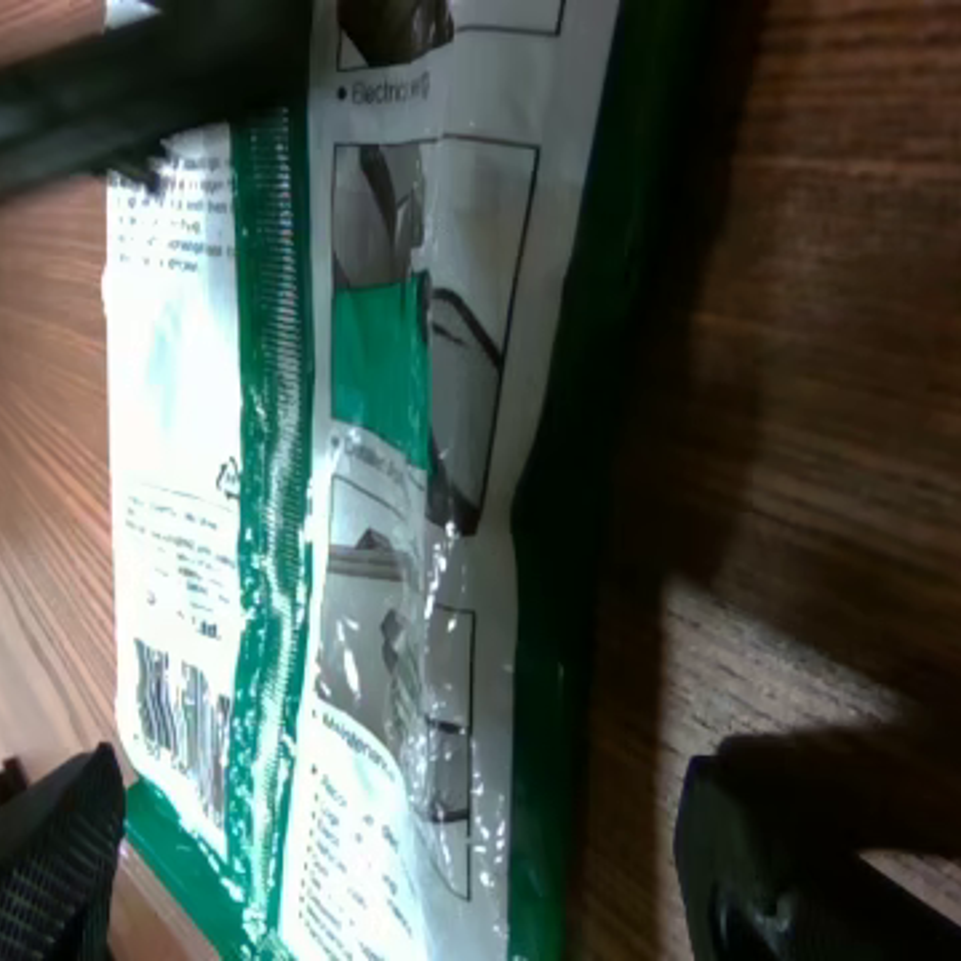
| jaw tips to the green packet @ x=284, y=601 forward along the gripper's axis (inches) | 2.3 |
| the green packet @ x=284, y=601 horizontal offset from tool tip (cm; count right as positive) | -2.1 |
